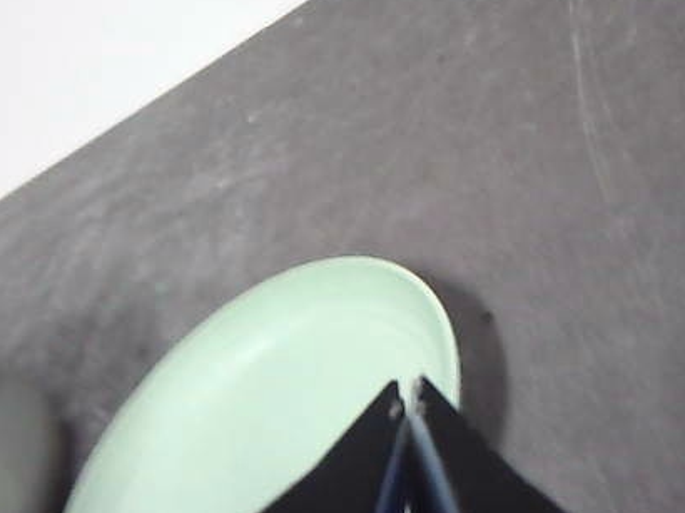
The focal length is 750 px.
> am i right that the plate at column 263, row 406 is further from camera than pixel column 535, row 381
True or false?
True
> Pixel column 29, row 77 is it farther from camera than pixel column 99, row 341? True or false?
True
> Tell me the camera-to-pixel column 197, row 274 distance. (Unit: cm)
49.7
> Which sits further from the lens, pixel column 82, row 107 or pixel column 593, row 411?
pixel column 82, row 107
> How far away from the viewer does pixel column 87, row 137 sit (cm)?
88.0
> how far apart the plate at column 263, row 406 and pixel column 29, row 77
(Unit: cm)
62.1
